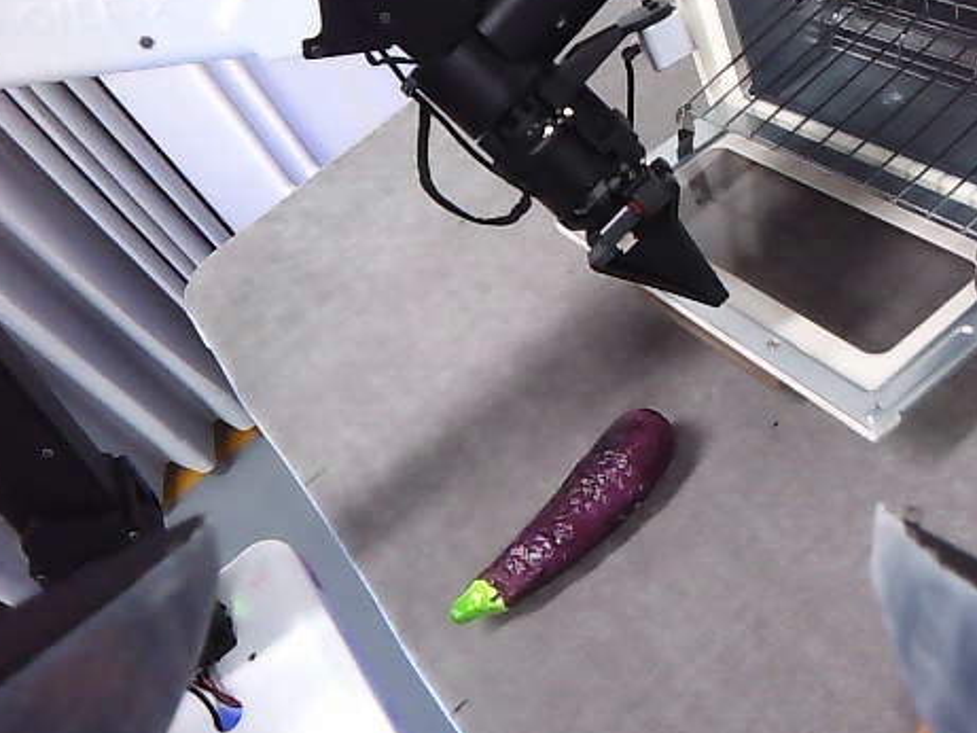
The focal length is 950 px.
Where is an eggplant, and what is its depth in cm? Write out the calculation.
Pixel: (615, 475)
Edges: (493, 613), (664, 419)
Apparent size = √((664 - 493)² + (613 - 419)²) = 259 px
Physical size ≈ 15.0 cm
Depth = focal length · physical size / apparent size = 950 · 15.0 / 259 = 55.0 cm
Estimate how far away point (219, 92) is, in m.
1.467
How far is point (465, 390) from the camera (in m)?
0.689
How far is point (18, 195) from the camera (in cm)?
146.1
